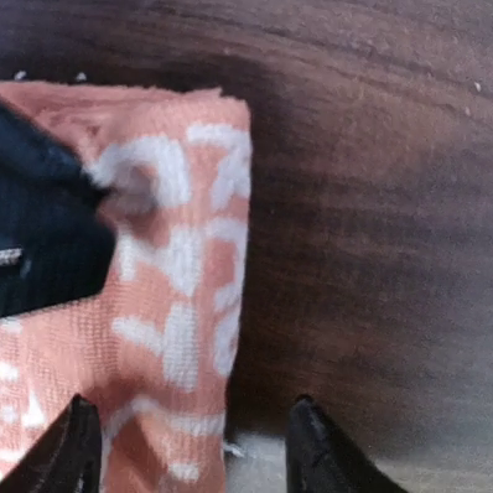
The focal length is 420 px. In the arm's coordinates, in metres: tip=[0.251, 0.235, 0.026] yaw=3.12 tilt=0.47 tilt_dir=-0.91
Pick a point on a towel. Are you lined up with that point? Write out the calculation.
Towel: pixel (146, 349)
Spot straight below the gripper: (191, 418)
Gap right in the picture ≈ -0.005 m
Gap up in the picture ≈ 0.023 m
Picture right, in the arm's axes = (cos(yaw), sin(yaw)) = (cos(3.12), sin(3.12)) = (-1.000, 0.022)
Picture up, in the arm's axes = (-sin(yaw), cos(yaw)) = (-0.022, -1.000)
Move = gap right × picture right + gap up × picture up = -0.005 × (-1.000, 0.022) + 0.023 × (-0.022, -1.000) = (0.004, -0.023) m
Goal = tip + move = (0.251, 0.235) + (0.004, -0.023) = (0.255, 0.212) m
Length of the move = √(0.004² + (-0.023)²) = 0.023 m
Lined up (within 0.02 m)? 0.023 ≥ 0.02, so no
